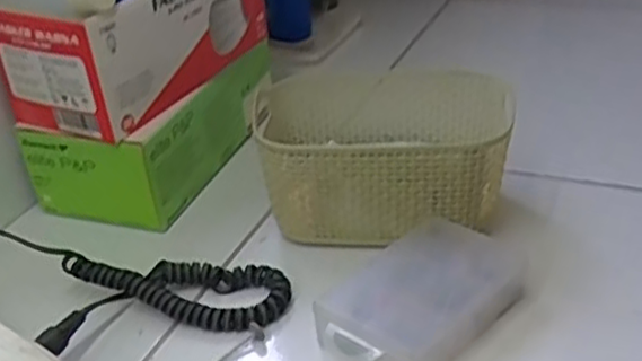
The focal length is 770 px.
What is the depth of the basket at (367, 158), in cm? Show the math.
Edges: (251, 125), (514, 125)
Physical span ≈ 19.0 cm
Span in pixels = 514 - 251 = 263 px
Depth = focal length * physical span / span in pixels = 770 * 19.0 / 263 = 55.6 cm
